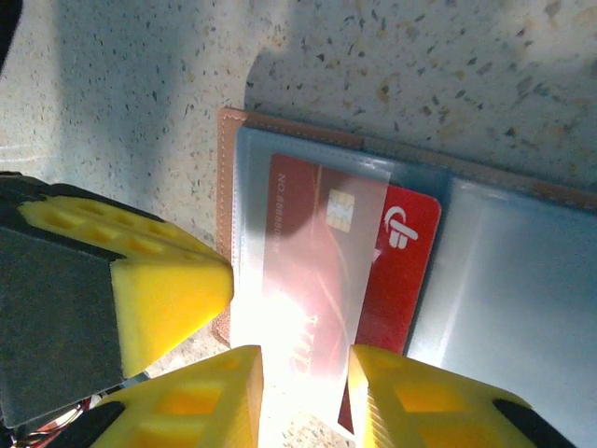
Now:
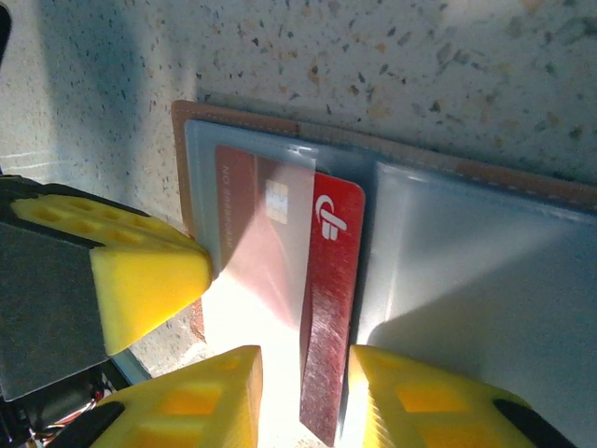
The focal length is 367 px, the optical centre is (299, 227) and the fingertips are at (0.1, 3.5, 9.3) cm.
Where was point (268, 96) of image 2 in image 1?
[329, 110]
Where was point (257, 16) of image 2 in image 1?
[326, 33]
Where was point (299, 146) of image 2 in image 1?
[373, 159]
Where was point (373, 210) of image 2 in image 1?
[444, 222]
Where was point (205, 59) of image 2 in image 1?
[260, 69]
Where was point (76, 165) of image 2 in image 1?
[84, 163]
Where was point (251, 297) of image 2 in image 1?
[296, 302]
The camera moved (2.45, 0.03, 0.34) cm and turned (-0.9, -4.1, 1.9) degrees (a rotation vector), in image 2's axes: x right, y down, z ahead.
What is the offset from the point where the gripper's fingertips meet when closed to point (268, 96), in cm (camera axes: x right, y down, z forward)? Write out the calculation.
Same point in image 1: (329, 110)
Lens distortion: small
With the camera's turn undone = (329, 110) rotated by (0.9, 4.1, -1.9) degrees = (352, 101)
Shift in x = 352 - 268 = 84 px
Pixels from centre = 352 - 299 = 53 px
Depth = (focal length * move right - pixels from centre * move ahead) / shift = (367 * 2.45 - 53 * 0.34) / 84 = (899.15 - 18.02) / 84 = 881.13 / 84 = 10.5 cm
Right of the camera = (x - centre x) * depth / focal length = (268 - 299) * 10.5 / 367 = -0.9 cm
Down from the camera = (y - centre y) * depth / focal length = (96 - 227) * 10.5 / 367 = -3.7 cm
From the fingertips = (right, down, depth) - fingertips = (-0.9, -3.7, 10.5) - (0.1, 3.5, 9.3) = (-1.0, -7.2, 1.2) cm
If I closed now, would that point be between the fingertips? no
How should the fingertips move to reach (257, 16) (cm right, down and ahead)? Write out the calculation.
Same point in image 1: (326, 33)
Lens distortion: small
With the camera's turn undone = (326, 33) rotated by (0.9, 4.1, -1.9) degrees = (346, 23)
Shift in x = 346 - 257 = 89 px
Pixels from centre = 346 - 299 = 47 px
Depth = (focal length * move right - pixels from centre * move ahead) / shift = (367 * 2.45 - 47 * 0.34) / 89 = (899.15 - 15.98) / 89 = 883.17 / 89 = 9.9 cm
Right of the camera = (x - centre x) * depth / focal length = (257 - 299) * 9.9 / 367 = -1.1 cm
Down from the camera = (y - centre y) * depth / focal length = (16 - 227) * 9.9 / 367 = -5.7 cm
From the fingertips = (right, down, depth) - fingertips = (-1.1, -5.7, 9.9) - (0.1, 3.5, 9.3) = (-1.2, -9.2, 0.6) cm
If I closed now, would that point be between the fingertips? no
